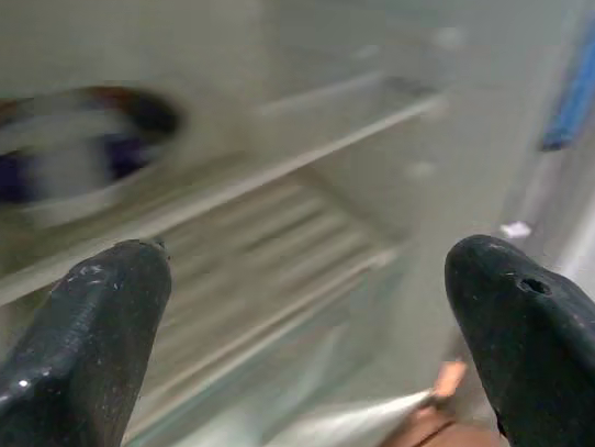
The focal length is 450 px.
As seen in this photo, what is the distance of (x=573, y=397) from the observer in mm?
63

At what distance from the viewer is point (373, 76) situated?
43.8 cm

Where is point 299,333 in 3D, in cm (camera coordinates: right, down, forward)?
(0.2, 11.6, 46.7)

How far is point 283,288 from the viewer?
438mm

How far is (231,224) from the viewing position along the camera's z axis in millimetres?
496

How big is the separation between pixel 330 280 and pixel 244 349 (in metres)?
0.114

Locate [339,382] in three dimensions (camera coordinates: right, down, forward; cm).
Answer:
(6.1, 22.8, 63.1)

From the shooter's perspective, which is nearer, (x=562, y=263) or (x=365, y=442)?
(x=562, y=263)

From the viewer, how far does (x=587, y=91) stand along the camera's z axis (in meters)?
0.327

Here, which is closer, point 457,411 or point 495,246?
point 495,246

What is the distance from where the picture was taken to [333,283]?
454mm

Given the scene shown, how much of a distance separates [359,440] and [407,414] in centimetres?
11.1

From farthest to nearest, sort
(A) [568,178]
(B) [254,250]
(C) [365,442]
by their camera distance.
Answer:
(C) [365,442] → (B) [254,250] → (A) [568,178]

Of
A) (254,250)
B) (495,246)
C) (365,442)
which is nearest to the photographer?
(495,246)

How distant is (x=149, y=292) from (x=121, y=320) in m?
0.017

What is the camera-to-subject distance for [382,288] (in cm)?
54.1

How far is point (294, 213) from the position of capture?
0.517m

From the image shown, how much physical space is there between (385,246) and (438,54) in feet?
0.665

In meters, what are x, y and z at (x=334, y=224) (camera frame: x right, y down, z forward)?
(0.042, 0.001, 0.507)

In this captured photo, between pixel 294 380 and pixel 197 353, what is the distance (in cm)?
19.4

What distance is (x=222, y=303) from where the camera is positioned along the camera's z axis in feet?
1.373

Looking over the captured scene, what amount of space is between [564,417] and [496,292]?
0.91 inches

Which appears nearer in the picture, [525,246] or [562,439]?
[562,439]
